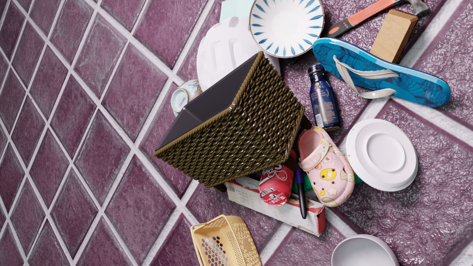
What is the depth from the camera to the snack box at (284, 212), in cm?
85.3
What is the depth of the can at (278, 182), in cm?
81.1
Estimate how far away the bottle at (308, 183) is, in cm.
76.7
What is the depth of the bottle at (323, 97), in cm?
80.3
